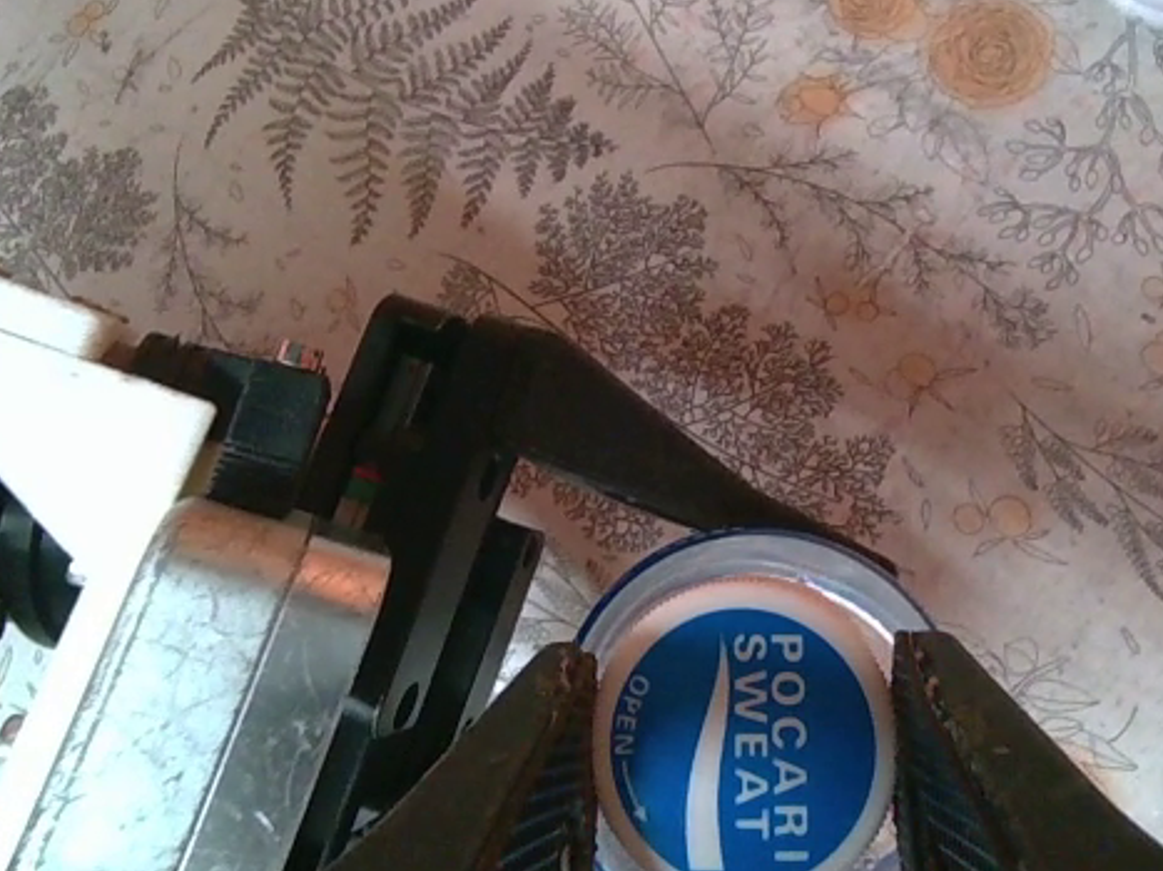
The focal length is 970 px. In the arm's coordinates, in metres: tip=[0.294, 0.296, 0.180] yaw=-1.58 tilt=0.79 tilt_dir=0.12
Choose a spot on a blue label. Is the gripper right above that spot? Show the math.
Blue label: at (745, 725)
Going straight down, the gripper lands at: (743, 686)
Offset right in the image: about 0.001 m
Offset up in the image: about -0.003 m
Image right, in the arm's axes = (cos(yaw), sin(yaw)) = (cos(-1.58), sin(-1.58)) = (-0.009, -1.000)
Image up, in the arm's axes = (-sin(yaw), cos(yaw)) = (1.000, -0.009)
Move = offset right * image right + offset up * image up = 0.001 * (-0.009, -1.000) + (-0.003) * (1.000, -0.009) = (-0.003, -0.001) m
New position = tip + move = (0.294, 0.296) + (-0.003, -0.001) = (0.291, 0.295) m
Length of the move = sqrt((-0.003)^2 + (-0.001)^2) = 0.003 m
Lined up (within 0.02 m)? 0.003 < 0.02, so yes
